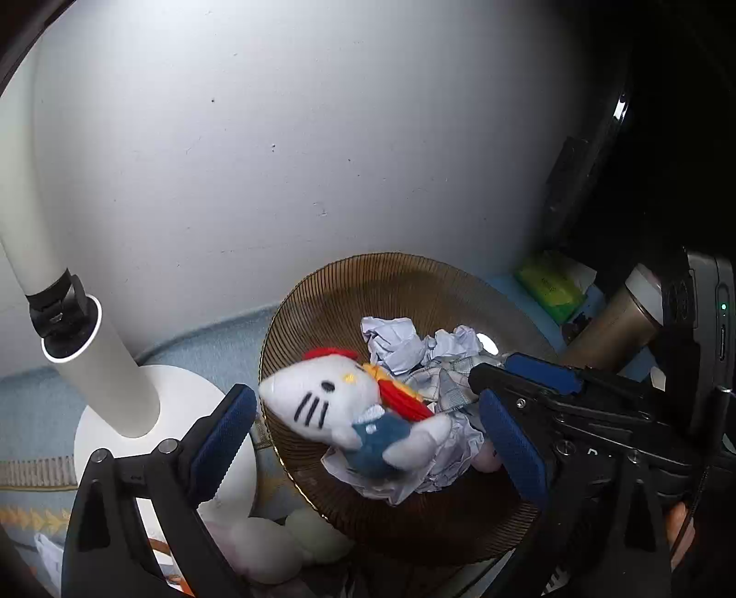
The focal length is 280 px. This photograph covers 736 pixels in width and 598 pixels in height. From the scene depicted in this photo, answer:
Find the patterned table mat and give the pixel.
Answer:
(28,511)

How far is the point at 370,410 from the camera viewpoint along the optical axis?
0.125m

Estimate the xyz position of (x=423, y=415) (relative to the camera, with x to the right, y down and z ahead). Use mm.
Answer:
(30, 56, 137)

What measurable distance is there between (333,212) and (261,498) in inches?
8.82

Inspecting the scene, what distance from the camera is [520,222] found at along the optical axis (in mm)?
382

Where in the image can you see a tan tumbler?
[612,326]

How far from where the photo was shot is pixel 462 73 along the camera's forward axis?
16.3cm

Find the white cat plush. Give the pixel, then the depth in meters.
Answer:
(350,405), 0.122 meters

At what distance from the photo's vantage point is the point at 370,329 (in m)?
0.252

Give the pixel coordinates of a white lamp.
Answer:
(101, 368)

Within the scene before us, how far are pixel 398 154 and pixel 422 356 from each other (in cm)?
16.9

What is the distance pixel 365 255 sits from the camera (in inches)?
10.40

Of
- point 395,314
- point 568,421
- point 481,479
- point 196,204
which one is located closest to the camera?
point 568,421

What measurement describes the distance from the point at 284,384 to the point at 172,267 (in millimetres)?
129

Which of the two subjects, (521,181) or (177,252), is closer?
(177,252)

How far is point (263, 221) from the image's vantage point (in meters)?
0.188

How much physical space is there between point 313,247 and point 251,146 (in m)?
0.103

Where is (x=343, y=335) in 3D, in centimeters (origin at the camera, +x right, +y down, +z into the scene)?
(-2.0, 2.6, 26.1)

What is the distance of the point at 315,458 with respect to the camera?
150 mm

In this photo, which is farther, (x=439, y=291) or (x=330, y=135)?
(x=439, y=291)

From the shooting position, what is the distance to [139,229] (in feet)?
0.442
